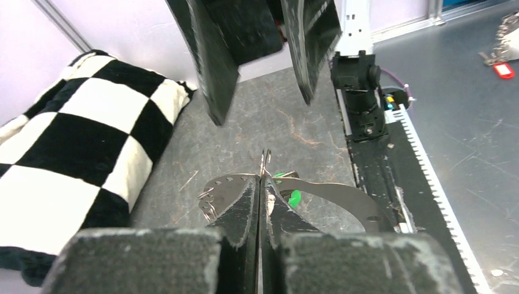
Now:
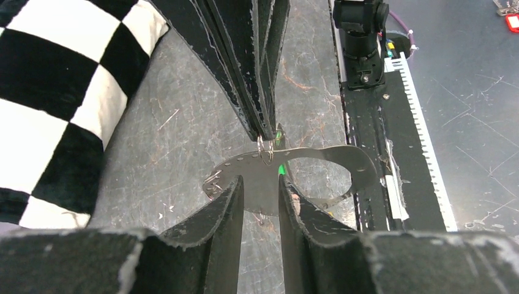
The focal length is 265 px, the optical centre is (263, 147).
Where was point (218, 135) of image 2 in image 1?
hidden
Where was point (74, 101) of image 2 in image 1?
[106, 169]
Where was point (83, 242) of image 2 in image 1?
on the gripper
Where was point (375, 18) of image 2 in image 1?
[368, 78]
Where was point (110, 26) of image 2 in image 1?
[140, 103]
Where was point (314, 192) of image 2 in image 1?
hidden
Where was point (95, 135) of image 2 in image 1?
[122, 198]
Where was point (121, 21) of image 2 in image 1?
[149, 98]
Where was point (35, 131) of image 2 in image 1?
[72, 197]
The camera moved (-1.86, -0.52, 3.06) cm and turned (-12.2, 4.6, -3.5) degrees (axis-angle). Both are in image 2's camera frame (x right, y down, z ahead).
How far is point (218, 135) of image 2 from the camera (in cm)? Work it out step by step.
In image 1: hidden, so can't triangulate
Depth ~ 55.6 cm
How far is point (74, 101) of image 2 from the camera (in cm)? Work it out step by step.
In image 1: (106, 169)
Lens distortion: small
Corrected for the turn = (106, 169) rotated by (12.2, -4.6, 3.5) degrees = (75, 101)
Disparity in x = 75 - 74 = 1 px, too small to triangulate
Depth ~ 50.9 cm
